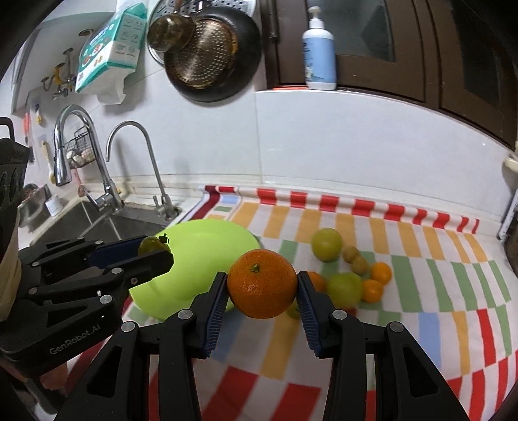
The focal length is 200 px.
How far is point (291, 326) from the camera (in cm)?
21.6
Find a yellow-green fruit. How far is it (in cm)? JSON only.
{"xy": [326, 242], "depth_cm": 28.0}
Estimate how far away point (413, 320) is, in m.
0.187
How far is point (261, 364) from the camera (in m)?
0.179
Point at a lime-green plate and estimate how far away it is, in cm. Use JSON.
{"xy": [206, 247], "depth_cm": 33.3}
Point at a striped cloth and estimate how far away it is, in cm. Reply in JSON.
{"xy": [251, 367], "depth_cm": 17.6}
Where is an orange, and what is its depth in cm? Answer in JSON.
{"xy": [261, 279], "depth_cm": 10.0}
